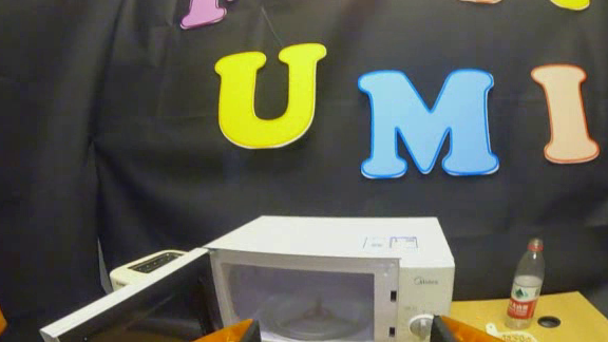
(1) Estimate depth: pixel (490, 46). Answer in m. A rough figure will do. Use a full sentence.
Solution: Looking through the camera, pixel (490, 46) is about 0.75 m away.
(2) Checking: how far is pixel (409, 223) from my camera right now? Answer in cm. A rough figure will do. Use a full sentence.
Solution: In camera coordinates, pixel (409, 223) has a depth of 74 cm.
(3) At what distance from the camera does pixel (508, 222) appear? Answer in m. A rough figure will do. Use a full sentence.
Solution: Along the camera's viewing axis, pixel (508, 222) is 0.72 m out.
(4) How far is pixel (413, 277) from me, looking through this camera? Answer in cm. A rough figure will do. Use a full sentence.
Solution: Along the camera's viewing axis, pixel (413, 277) is 44 cm out.
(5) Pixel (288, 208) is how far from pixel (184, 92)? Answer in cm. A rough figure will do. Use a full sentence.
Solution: From pixel (184, 92) to pixel (288, 208) it is 52 cm.
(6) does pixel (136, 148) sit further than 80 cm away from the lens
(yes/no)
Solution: Yes.
